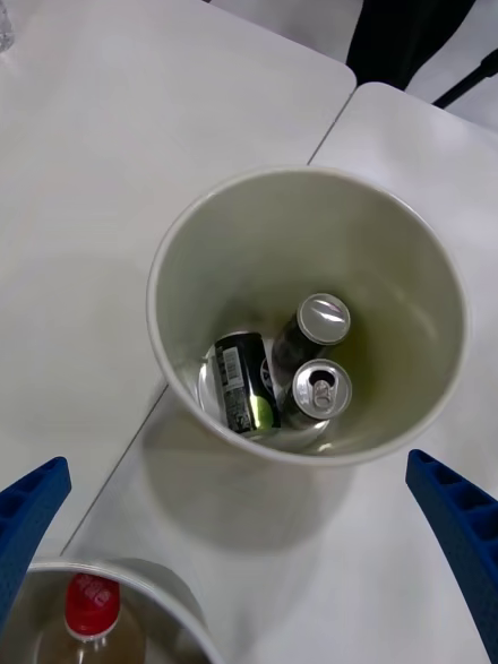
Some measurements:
**Question:** Estimate the real-world distance between point column 212, row 397 and point column 301, row 264. I need it in centimetres.
**Answer:** 16.0

**Question:** Estimate the real-world distance between point column 376, row 84 and point column 155, row 225. I need it in centimetres.
**Answer:** 40.6

**Question:** Estimate the real-world distance between point column 280, row 341 and point column 386, row 509. I need it in centimetres.
**Answer:** 20.8

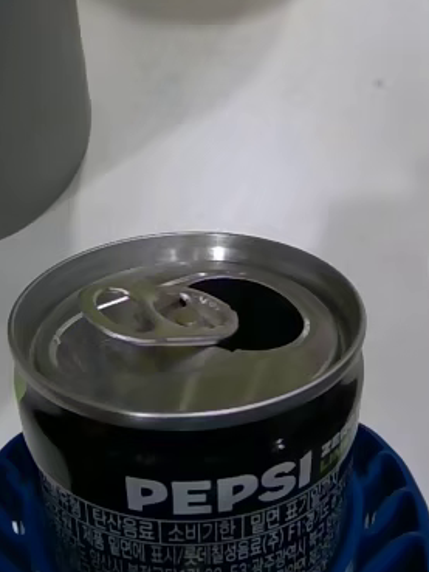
**Question:** Estimate the real-world distance between point column 318, row 87 and point column 141, row 6. I need it in centimetres.
**Answer:** 12.3

**Question:** Estimate the real-world distance between point column 372, row 78 and point column 135, row 42. I need it in centimetres.
**Answer:** 14.8

**Question:** Estimate the real-world distance between point column 67, row 44 and point column 81, row 93. I need it in centimetres.
**Answer:** 5.4

